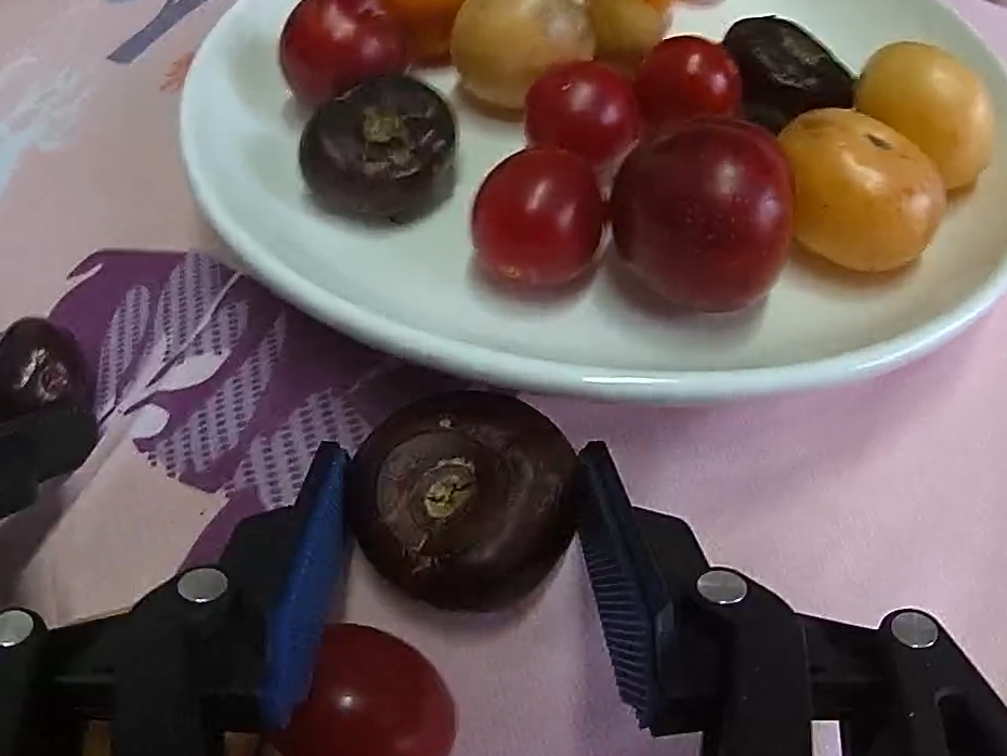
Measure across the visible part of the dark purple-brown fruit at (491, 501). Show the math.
Physical size ≈ 3.9 cm
Endpoints: (347, 501), (572, 501)
Size in the image = 572 − 347 = 225 px
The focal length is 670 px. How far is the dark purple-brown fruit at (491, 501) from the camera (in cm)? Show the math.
Distance from the camera = focal length × physical size / size in the image = 670 × 3.9 / 225 = 11.6 cm
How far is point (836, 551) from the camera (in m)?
0.111
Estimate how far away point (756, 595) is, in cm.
7.4
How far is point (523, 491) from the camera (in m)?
0.108
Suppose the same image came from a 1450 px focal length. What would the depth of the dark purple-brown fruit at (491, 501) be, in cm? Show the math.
Distance from the camera = focal length × physical size / size in the image = 1450 × 3.9 / 225 = 25.1 cm
